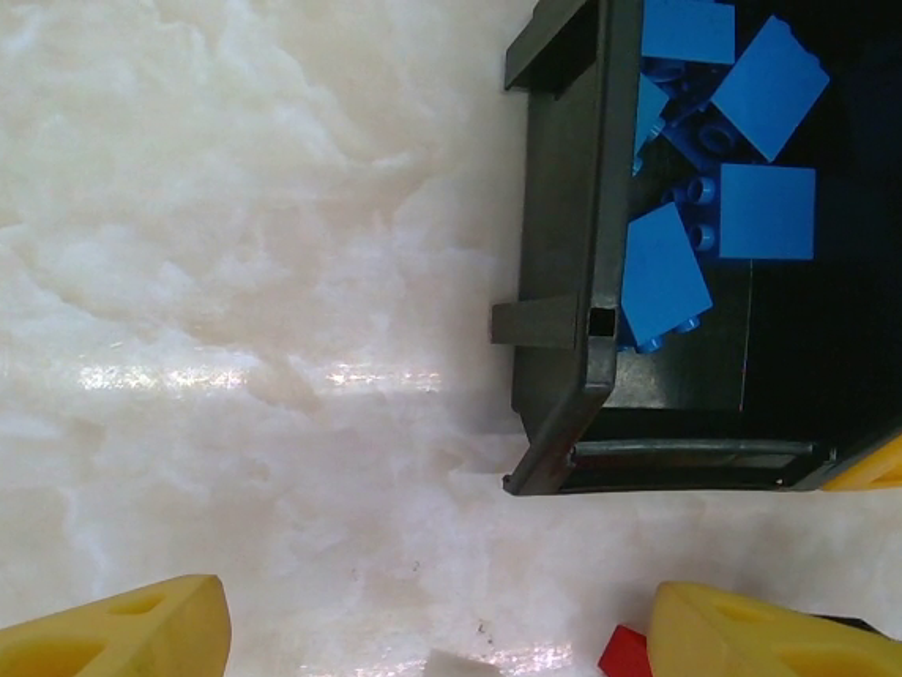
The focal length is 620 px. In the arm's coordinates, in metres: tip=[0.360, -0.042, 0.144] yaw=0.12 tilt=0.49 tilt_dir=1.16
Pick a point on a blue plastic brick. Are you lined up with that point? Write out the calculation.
Blue plastic brick: at (776, 82)
Spot straight below the gripper: (343, 466)
Error right in the picture ~ 0.142 m
Error up in the picture ~ 0.132 m
Picture right, in the arm's axes = (cos(yaw), sin(yaw)) = (cos(0.12), sin(0.12)) = (0.993, 0.120)
Picture up, in the arm's axes = (-sin(yaw), cos(yaw)) = (-0.120, 0.993)
Move = error right * picture right + error up * picture up = 0.142 * (0.993, 0.120) + 0.132 * (-0.120, 0.993) = (0.125, 0.148) m
Target = tip + move = (0.360, -0.042) + (0.125, 0.148) = (0.485, 0.106) m
Length of the move = sqrt(0.125**2 + 0.148**2) = 0.194 m
Lined up (within 0.02 m)? 0.194 >= 0.02, so no
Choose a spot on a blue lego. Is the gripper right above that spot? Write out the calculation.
Blue lego: at (667, 295)
Spot straight below the gripper: (343, 466)
Error right in the picture ~ 0.103 m
Error up in the picture ~ 0.059 m
Picture right, in the arm's axes = (cos(yaw), sin(yaw)) = (cos(0.12), sin(0.12)) = (0.993, 0.120)
Picture up, in the arm's axes = (-sin(yaw), cos(yaw)) = (-0.120, 0.993)
Move = error right * picture right + error up * picture up = 0.103 * (0.993, 0.120) + 0.059 * (-0.120, 0.993) = (0.095, 0.071) m
Target = tip + move = (0.360, -0.042) + (0.095, 0.071) = (0.455, 0.029) m
Length of the move = sqrt(0.095**2 + 0.071**2) = 0.119 m
Lined up (within 0.02 m)? 0.119 >= 0.02, so no
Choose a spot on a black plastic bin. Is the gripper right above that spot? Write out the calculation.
Black plastic bin: at (814, 362)
Spot straight below the gripper: (343, 466)
Error right in the picture ~ 0.162 m
Error up in the picture ~ 0.038 m
Picture right, in the arm's axes = (cos(yaw), sin(yaw)) = (cos(0.12), sin(0.12)) = (0.993, 0.120)
Picture up, in the arm's axes = (-sin(yaw), cos(yaw)) = (-0.120, 0.993)
Move = error right * picture right + error up * picture up = 0.162 * (0.993, 0.120) + 0.038 * (-0.120, 0.993) = (0.156, 0.057) m
Target = tip + move = (0.360, -0.042) + (0.156, 0.057) = (0.516, 0.015) m
Length of the move = sqrt(0.156**2 + 0.057**2) = 0.166 m
Lined up (within 0.02 m)? 0.166 >= 0.02, so no
